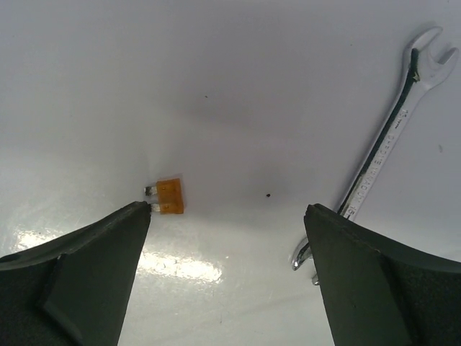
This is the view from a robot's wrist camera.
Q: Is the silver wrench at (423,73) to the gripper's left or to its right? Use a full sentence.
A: In this image, the silver wrench at (423,73) sits on the gripper's right.
